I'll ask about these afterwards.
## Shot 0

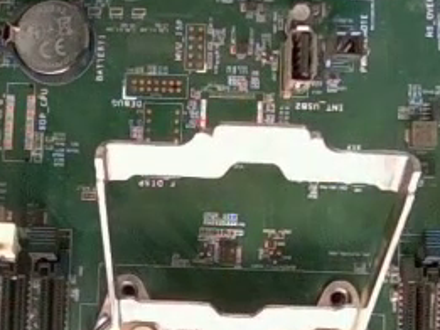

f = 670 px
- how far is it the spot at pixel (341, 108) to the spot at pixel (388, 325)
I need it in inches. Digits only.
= 2.3
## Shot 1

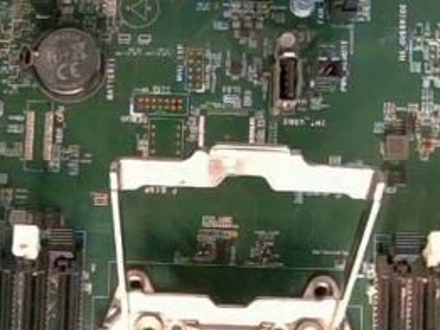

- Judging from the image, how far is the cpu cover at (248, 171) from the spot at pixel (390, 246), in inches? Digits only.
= 2.5
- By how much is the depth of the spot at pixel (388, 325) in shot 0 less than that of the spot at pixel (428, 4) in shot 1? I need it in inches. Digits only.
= 1.5
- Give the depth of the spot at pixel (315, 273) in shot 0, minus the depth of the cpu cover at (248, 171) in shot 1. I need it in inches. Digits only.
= 1.1
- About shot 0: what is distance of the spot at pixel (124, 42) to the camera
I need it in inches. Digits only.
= 7.2
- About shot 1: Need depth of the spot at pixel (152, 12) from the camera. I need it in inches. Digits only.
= 8.2
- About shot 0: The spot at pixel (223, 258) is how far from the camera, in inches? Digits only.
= 6.9
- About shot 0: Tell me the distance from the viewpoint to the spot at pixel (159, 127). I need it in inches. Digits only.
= 7.1
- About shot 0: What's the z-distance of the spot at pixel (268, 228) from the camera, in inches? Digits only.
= 7.0
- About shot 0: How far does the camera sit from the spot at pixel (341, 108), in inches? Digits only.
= 7.2
